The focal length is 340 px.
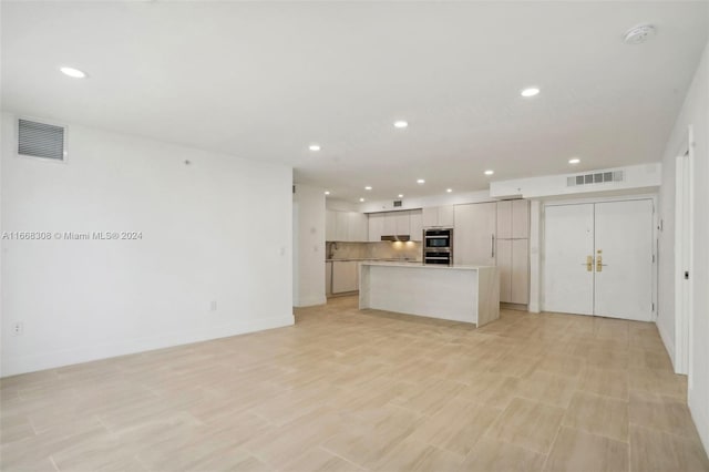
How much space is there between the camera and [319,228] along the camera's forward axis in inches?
309

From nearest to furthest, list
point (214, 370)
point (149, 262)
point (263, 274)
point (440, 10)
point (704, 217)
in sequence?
point (440, 10)
point (704, 217)
point (214, 370)
point (149, 262)
point (263, 274)

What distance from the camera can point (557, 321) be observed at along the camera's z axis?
242 inches

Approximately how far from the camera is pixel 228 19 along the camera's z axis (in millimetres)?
2045

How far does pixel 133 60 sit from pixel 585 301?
7921 millimetres

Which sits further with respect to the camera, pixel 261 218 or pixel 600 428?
pixel 261 218

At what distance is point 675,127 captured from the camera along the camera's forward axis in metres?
3.75

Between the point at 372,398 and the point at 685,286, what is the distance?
11.2 feet

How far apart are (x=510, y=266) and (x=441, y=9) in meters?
6.60

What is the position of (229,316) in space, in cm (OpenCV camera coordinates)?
(-188, 121, 514)

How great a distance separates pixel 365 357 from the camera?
408cm

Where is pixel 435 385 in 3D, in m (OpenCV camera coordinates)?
(0.77, 1.42, 3.25)

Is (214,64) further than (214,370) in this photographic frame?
No

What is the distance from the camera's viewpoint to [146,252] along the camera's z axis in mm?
4363

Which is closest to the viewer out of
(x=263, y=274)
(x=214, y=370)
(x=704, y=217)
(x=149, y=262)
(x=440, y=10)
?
(x=440, y=10)

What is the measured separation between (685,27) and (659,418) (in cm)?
276

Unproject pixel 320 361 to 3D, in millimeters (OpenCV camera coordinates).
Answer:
(-388, 1444, 3922)

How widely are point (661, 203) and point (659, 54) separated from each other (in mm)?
3770

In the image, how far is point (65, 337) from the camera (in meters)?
3.80

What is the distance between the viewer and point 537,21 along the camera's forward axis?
2.04 m

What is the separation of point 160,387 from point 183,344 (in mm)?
1504

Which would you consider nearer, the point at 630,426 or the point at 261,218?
the point at 630,426

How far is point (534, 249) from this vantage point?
7.14 metres
